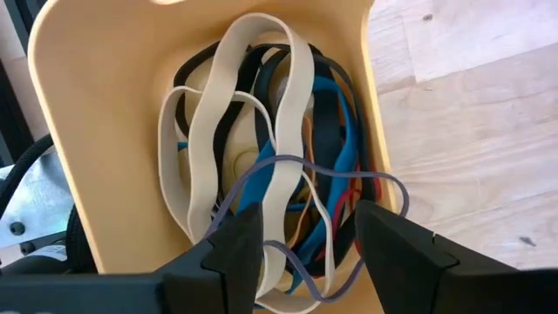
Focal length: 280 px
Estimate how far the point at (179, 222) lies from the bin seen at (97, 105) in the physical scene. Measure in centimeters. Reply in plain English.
Looks like 7.5 cm.
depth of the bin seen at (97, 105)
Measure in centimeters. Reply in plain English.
Somewhere near 13.7 cm.
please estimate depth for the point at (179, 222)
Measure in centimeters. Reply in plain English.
The point at (179, 222) sits about 16.3 cm away.
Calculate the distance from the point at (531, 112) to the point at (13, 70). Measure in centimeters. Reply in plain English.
Just about 34.6 cm.
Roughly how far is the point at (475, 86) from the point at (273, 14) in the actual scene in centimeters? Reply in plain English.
Approximately 13.7 cm.
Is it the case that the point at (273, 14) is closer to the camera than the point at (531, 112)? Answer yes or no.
Yes
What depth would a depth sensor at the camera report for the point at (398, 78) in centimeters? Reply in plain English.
Its depth is about 18.1 cm.
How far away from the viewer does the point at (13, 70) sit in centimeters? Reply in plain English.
Somewhere near 18.9 cm.
